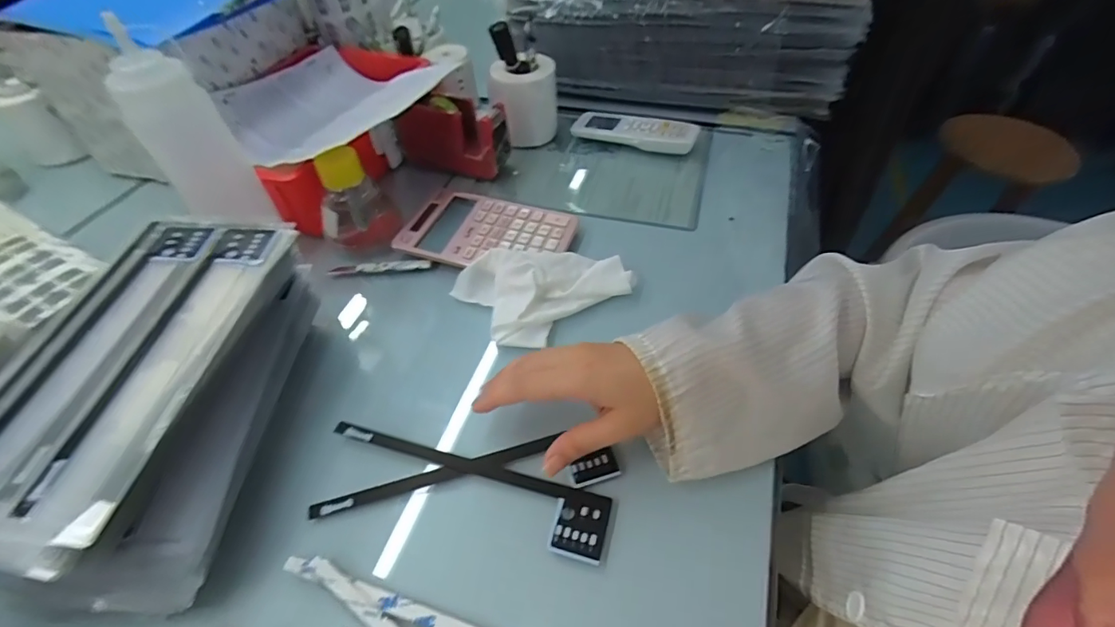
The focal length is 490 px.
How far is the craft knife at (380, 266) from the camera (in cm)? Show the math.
Opposite edges: (328, 271), (433, 263)
Physical span across the line of sight: about 10.9 cm
Span in pixels = sqrt((433 - 328)^2 + (271 - 263)^2) = 105 px
Depth = focal length * physical span / span in pixels = 490 * 10.9 / 105 = 50.9 cm
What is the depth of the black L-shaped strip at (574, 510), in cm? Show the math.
Opposite edges: (311, 506), (603, 553)
Physical span across the line of sight: about 21.4 cm
Span in pixels = sqrt((603 - 311)^2 + (553 - 506)^2) = 296 px
Depth = focal length * physical span / span in pixels = 490 * 21.4 / 296 = 35.4 cm
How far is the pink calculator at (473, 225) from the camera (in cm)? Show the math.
Opposite edges: (412, 218), (568, 250)
Physical span across the line of sight: about 17.0 cm
Span in pixels = sqrt((568 - 412)^2 + (250 - 218)^2) = 159 px
Depth = focal length * physical span / span in pixels = 490 * 17.0 / 159 = 52.4 cm
